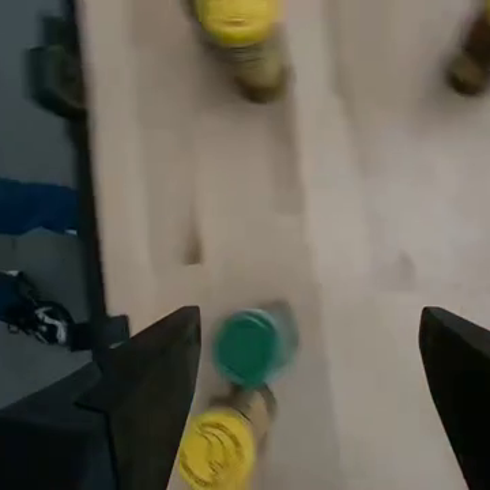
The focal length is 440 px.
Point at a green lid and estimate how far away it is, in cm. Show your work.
Location: (247, 339)
Endpoints: (247, 312), (247, 387)
Apparent span = 387 - 312 = 75 px
True span ~ 4.4 cm
Depth = focal length * true span / apparent span = 440 * 4.4 / 75 = 25.8 cm
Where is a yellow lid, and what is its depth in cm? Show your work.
Location: (237, 21)
Endpoints: (202, 23), (275, 23)
Apparent span = 275 - 202 = 73 px
True span ~ 4.7 cm
Depth = focal length * true span / apparent span = 440 * 4.7 / 73 = 28.3 cm
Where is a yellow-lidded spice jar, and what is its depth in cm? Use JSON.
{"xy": [486, 52], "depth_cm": 29.3}
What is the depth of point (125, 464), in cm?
6.3
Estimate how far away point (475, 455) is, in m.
0.08
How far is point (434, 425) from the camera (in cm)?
34.2
